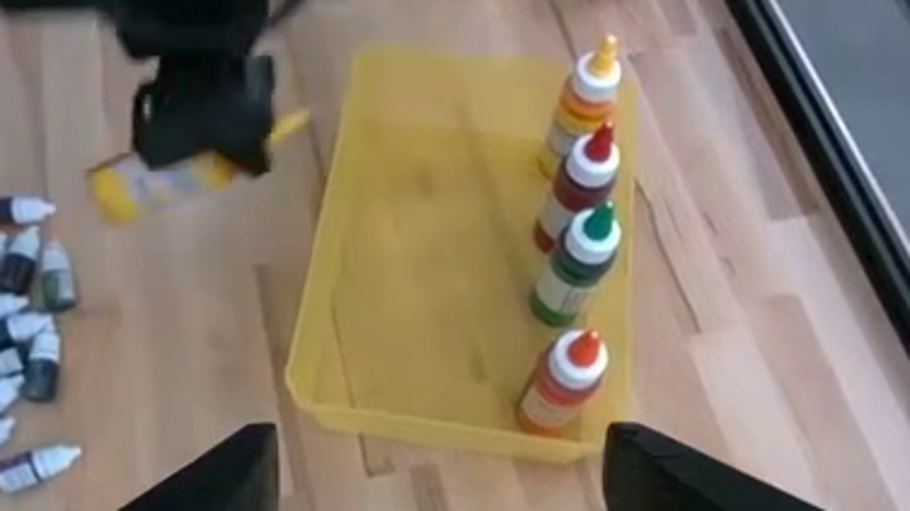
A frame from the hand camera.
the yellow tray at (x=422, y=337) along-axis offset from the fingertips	37.6 cm
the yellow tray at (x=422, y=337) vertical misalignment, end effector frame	12.7 cm down
